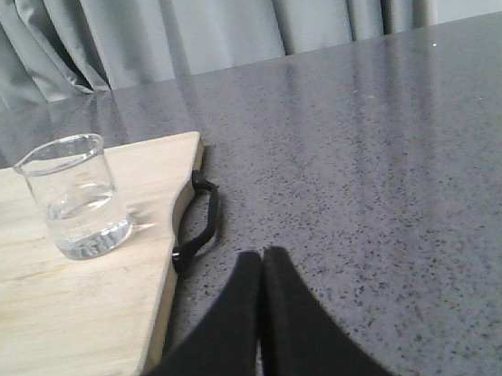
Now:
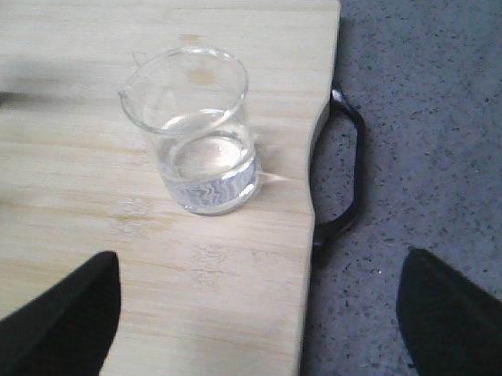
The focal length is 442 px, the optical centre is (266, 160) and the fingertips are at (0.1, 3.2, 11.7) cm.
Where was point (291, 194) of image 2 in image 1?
[157, 231]
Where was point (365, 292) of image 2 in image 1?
[220, 282]
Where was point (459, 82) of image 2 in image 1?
[287, 159]
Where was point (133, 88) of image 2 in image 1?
[27, 167]
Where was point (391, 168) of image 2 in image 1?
[240, 211]
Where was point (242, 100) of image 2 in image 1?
[99, 149]
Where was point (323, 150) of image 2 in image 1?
[191, 215]
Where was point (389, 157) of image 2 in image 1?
[239, 206]
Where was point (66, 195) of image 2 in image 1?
out of view
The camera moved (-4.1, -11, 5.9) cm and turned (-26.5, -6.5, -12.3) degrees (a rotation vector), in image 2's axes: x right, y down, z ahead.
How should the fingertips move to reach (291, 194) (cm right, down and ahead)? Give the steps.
Match in image 1: (157, 231)
Lens distortion: small
Without the rotation = (157, 231) rotated by (26.5, 6.5, 12.3) degrees = (216, 3)
Disparity in y = 3 - 194 = -191 px
Pixels from centre = 3 - 160 = -157 px
Depth = (focal length * move down - pixels from centre * move ahead) / disparity = (442 * (-11) - (-157) * 5.9) / (-191) = (-4862 - (-926.3)) / (-191) = -3935.7 / (-191) = 20.6 cm
Right of the camera = (x - centre x) * depth / focal length = (291 - 266) * 20.6 / 442 = 1.2 cm
Down from the camera = (y - centre y) * depth / focal length = (194 - 160) * 20.6 / 442 = 1.6 cm
From the fingertips = (right, down, depth) - fingertips = (1.2, 1.6, 20.6) - (0.1, 3.2, 11.7) = (1.1, -1.6, 8.9) cm
Between the fingers? no
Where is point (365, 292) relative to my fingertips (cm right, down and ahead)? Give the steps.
Match in image 1: (220, 282)
Lens distortion: small
Without the rotation = (220, 282) rotated by (26.5, 6.5, 12.3) degrees = (269, 68)
Disparity in y = 68 - 292 = -224 px
Pixels from centre = 68 - 160 = -92 px
Depth = (focal length * move down - pixels from centre * move ahead) / disparity = (442 * (-11) - (-92) * 5.9) / (-224) = (-4862 - (-542.8)) / (-224) = -4319.2 / (-224) = 19.3 cm
Right of the camera = (x - centre x) * depth / focal length = (365 - 266) * 19.3 / 442 = 4.3 cm
Down from the camera = (y - centre y) * depth / focal length = (292 - 160) * 19.3 / 442 = 5.8 cm
From the fingertips = (right, down, depth) - fingertips = (4.3, 5.8, 19.3) - (0.1, 3.2, 11.7) = (4.2, 2.6, 7.6) cm
Between the fingers? no
